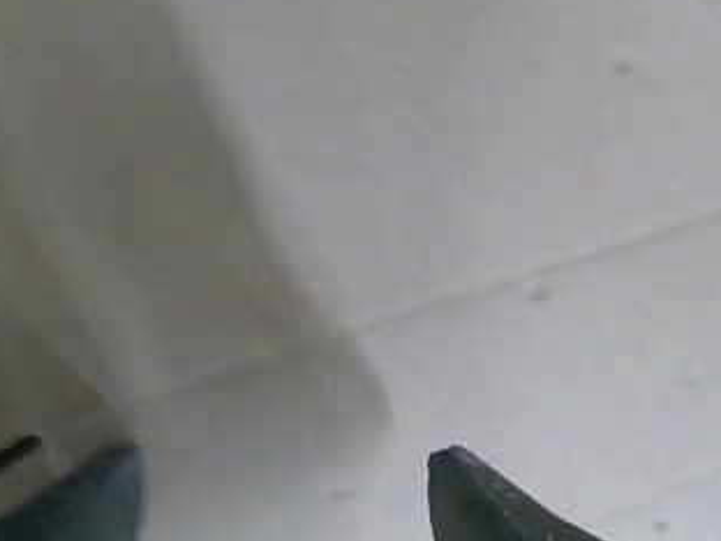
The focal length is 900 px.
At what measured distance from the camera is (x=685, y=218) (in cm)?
18.5

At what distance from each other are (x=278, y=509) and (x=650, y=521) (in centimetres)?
9.0

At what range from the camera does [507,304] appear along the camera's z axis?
0.172 meters

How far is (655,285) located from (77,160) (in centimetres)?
11.7

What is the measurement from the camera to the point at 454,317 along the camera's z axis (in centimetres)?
16.8

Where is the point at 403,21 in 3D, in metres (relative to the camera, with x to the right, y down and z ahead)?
(0.006, -0.039, 0.147)

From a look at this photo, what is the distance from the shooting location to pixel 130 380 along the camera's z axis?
14.3 centimetres

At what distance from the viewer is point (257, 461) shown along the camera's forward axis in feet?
0.519

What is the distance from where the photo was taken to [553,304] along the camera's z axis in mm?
177

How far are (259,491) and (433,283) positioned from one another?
0.160ft

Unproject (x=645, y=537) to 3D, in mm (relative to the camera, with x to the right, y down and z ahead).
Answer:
(64, 60, 204)

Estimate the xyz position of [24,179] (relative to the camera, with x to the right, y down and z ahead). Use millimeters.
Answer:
(-48, -13, 128)

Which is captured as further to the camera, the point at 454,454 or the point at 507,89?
the point at 507,89

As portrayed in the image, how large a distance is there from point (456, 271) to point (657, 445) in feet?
0.226

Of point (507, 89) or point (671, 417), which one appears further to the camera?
point (671, 417)

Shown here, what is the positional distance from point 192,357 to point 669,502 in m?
0.119

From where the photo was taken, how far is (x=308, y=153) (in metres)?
0.146

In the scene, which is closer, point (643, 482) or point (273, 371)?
point (273, 371)

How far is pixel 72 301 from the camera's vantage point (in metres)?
0.136

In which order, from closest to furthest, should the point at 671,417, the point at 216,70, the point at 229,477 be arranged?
the point at 216,70 → the point at 229,477 → the point at 671,417

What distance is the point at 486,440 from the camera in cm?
17.9

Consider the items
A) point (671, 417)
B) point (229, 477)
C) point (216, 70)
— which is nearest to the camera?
point (216, 70)
